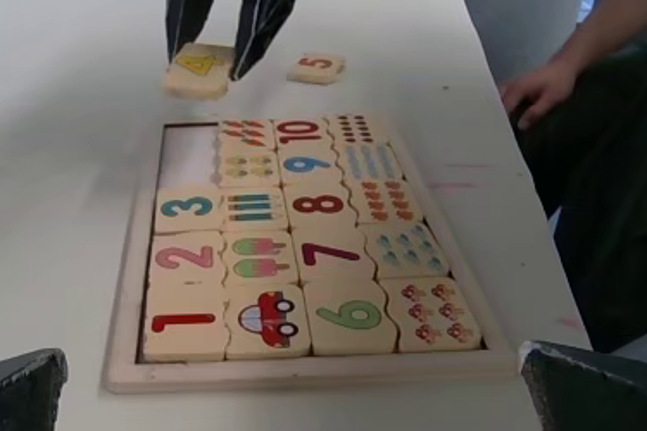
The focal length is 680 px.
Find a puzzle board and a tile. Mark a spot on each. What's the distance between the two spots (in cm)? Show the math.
Puzzle board: at (294, 259), depth: about 25.7 cm
Tile: at (347, 316), depth: about 23.1 cm
Difference in the image plane: about 2.6 cm
Depth difference = 25.7 - 23.1 = 2.6 cm
Total distance = sqrt(difference in the image plane^2 + depth difference^2) = sqrt(2.6^2 + 2.6^2) = 3.7 cm
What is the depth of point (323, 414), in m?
0.203
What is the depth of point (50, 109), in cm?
38.3
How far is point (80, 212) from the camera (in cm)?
29.5
